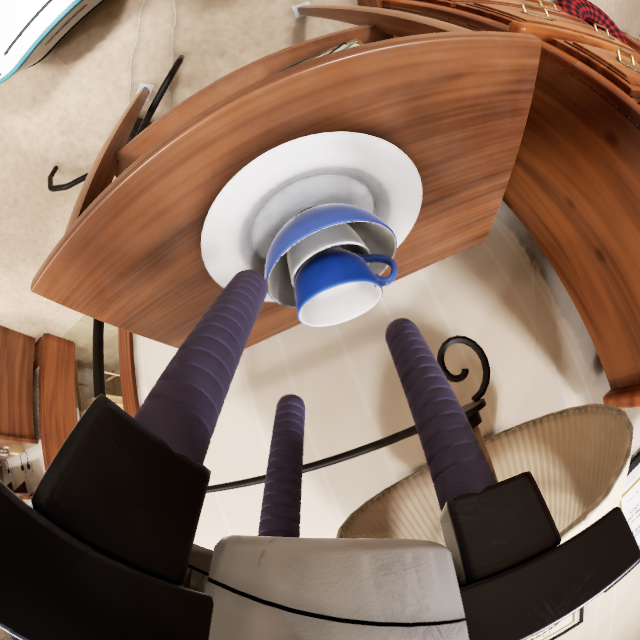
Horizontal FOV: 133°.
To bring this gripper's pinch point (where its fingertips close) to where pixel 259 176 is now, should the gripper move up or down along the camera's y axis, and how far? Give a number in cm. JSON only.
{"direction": "up", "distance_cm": 13.3}

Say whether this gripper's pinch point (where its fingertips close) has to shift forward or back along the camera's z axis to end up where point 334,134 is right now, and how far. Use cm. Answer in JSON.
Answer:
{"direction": "forward", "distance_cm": 5.0}

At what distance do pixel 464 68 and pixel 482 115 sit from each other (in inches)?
2.95

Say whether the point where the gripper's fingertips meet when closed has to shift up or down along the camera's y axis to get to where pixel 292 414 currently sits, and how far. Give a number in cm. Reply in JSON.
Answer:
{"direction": "down", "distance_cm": 3.9}

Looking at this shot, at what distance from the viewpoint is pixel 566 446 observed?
1.033 feet

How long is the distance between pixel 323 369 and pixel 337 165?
0.499m

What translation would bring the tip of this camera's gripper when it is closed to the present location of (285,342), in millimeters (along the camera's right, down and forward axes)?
(-86, 47, 561)

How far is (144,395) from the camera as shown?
2.595 ft

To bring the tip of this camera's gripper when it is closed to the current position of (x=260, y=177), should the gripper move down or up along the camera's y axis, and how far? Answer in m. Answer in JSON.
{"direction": "up", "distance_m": 0.133}

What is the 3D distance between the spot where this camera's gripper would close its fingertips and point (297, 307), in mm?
121

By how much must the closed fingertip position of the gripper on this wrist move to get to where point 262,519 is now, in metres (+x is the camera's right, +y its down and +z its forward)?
(-0.021, 0.070, -0.051)

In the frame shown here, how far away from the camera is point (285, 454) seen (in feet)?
0.378

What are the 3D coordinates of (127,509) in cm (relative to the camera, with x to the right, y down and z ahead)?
(-2.7, 2.7, 2.6)

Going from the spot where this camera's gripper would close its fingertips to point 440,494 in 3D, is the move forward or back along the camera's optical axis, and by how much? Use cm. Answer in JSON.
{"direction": "back", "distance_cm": 8.3}

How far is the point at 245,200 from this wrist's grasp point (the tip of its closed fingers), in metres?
0.162

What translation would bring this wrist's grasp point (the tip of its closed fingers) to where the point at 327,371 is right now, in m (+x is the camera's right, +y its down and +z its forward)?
(0.021, 0.112, 0.508)

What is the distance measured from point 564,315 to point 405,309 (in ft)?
1.448

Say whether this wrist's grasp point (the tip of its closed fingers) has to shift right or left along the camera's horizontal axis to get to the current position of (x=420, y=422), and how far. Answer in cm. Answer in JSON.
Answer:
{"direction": "right", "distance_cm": 3.5}

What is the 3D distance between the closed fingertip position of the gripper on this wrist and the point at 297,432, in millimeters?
48

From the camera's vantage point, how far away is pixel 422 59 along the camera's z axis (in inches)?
5.94
